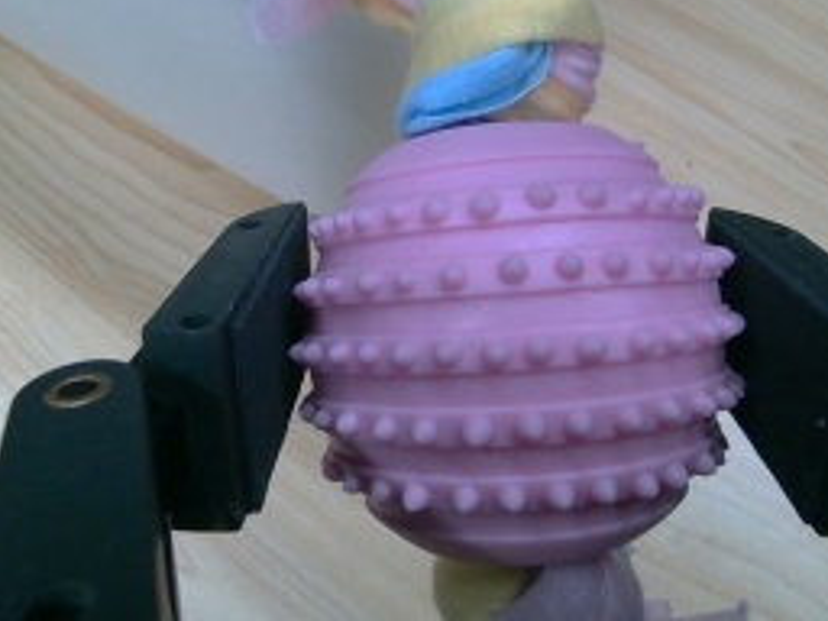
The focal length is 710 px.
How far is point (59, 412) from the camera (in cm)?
6.3
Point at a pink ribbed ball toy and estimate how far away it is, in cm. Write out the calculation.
Location: (522, 325)
Edge pixels: (519, 124), (519, 564)
Apparent span = 564 − 124 = 440 px
Actual span ≈ 4.8 cm
Depth = focal length × actual span ÷ apparent span = 710 × 4.8 ÷ 440 = 7.7 cm
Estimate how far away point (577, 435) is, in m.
0.069
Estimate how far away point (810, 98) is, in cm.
34.3
